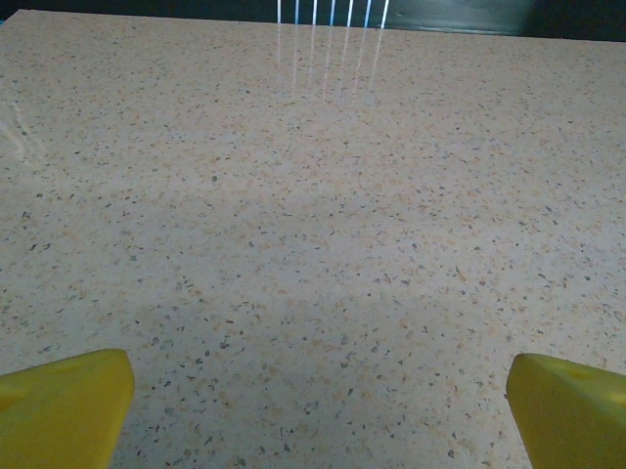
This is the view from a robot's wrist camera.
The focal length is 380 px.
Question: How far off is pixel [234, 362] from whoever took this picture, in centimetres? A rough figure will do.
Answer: Somewhere near 16 centimetres.

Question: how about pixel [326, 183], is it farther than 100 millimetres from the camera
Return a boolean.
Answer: True

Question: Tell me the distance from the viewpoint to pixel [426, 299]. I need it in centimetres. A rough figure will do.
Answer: It's 19 centimetres away.

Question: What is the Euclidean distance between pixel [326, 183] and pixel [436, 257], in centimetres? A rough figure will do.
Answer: It's about 8 centimetres.

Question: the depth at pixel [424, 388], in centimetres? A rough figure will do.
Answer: It's about 16 centimetres away.

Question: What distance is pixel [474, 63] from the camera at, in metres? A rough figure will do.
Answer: That's 0.37 metres.

